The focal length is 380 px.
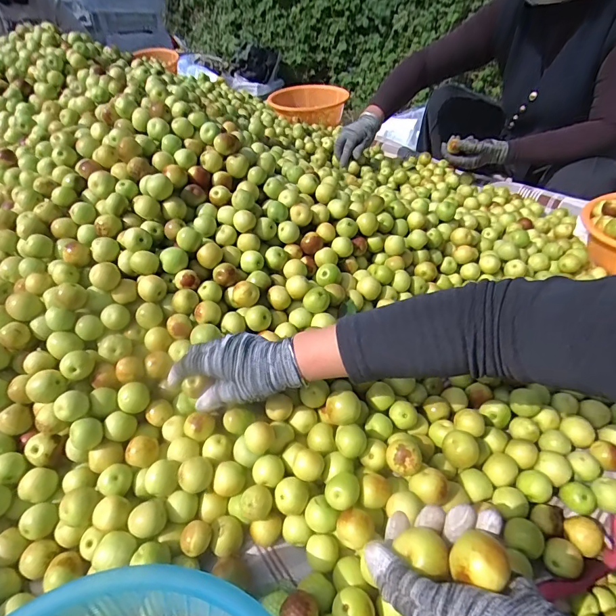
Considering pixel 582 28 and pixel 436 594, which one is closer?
pixel 436 594

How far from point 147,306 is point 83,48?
77.3 centimetres

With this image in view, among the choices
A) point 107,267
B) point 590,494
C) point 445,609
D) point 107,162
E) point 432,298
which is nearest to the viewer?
point 445,609

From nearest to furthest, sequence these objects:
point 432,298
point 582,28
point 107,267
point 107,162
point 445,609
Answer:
point 445,609, point 432,298, point 107,267, point 107,162, point 582,28

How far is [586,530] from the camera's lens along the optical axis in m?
0.37

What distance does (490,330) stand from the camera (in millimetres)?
312

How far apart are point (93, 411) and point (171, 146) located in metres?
0.39

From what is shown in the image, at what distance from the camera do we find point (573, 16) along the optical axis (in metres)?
0.80

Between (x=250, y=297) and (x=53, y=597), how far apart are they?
0.33m

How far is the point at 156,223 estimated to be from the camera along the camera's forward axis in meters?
0.52

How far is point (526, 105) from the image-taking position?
3.089 ft

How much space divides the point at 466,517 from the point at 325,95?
1338mm

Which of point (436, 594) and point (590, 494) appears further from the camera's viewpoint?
point (590, 494)

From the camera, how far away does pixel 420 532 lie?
0.871ft

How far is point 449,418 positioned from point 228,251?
36.5 cm

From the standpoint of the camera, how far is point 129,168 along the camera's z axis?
543 mm

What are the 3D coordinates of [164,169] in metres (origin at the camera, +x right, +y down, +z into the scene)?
(-0.208, -0.200, 0.556)

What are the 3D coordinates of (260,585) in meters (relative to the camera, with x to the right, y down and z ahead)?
(-0.045, 0.263, 0.365)

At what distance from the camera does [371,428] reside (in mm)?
435

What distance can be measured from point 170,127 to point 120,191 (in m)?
0.14

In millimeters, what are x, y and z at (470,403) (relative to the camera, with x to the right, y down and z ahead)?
(209, 124, 497)

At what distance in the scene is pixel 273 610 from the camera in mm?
325

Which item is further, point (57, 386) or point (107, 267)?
point (107, 267)
